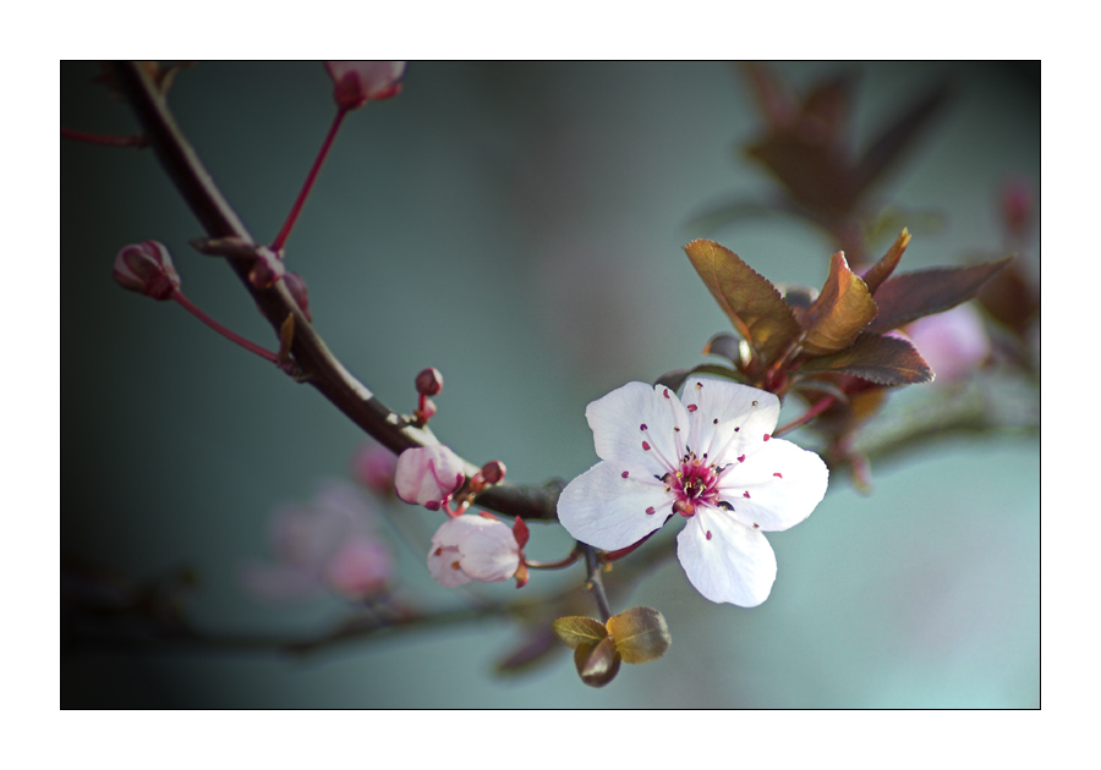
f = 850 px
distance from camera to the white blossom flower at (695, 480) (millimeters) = 76
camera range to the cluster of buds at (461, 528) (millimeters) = 72
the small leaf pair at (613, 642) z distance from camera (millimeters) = 73
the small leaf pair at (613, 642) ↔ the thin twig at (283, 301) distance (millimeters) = 41
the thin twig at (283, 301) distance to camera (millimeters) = 74
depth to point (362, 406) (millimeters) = 75
